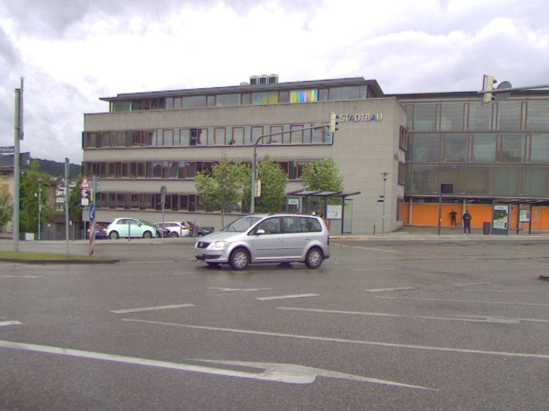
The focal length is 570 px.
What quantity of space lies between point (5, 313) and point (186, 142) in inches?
1979

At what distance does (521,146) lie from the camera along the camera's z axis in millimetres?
62080

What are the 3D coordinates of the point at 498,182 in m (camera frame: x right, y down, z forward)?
(22.86, -2.20, 62.15)

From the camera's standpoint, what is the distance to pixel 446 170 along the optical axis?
206 feet

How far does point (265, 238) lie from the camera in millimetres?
16807

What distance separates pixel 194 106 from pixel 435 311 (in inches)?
1958

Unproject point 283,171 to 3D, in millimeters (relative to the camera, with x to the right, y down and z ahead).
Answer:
(617, -2599, 45530)

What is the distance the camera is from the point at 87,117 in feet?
200

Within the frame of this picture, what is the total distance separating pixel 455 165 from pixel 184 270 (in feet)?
174

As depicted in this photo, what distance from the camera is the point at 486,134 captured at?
62.5 meters

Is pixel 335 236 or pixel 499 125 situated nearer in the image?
pixel 335 236

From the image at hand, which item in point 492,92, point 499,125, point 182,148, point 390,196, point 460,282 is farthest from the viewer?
point 499,125

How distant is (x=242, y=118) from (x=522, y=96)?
29.3 metres

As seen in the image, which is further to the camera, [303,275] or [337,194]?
[337,194]

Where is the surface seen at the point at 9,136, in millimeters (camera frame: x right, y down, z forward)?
(-8692, -2175, 17712)

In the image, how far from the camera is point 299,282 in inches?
498

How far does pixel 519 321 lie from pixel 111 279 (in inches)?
300

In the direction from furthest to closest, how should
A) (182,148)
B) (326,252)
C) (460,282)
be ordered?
1. (182,148)
2. (326,252)
3. (460,282)

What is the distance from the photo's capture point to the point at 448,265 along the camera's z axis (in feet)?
59.9

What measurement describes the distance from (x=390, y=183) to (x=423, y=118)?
14.4m

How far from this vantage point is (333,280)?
13.0 m

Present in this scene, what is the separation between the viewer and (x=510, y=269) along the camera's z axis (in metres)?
17.4

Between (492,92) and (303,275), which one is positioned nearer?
(303,275)
